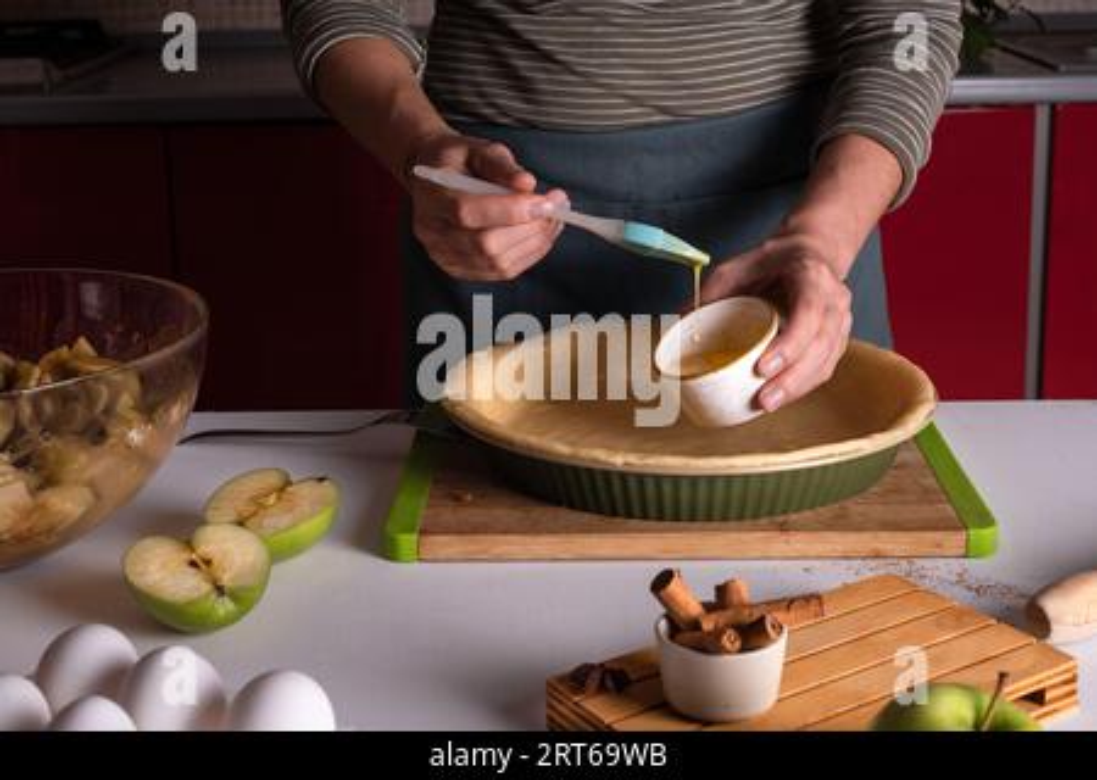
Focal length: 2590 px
Quick check: how far is the pastry brush at column 588, row 223 from the halved green apple at column 198, row 576 in feet? Return JSON.

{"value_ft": 1}

Which of these is closer to the viewer: the green ceramic pie dish or the cinnamon stick at column 766, row 608? Return JSON.

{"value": "cinnamon stick"}

What is the length of the green ceramic pie dish at its widest or tallest, whichever is longer in feet? Return JSON.

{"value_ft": 1}

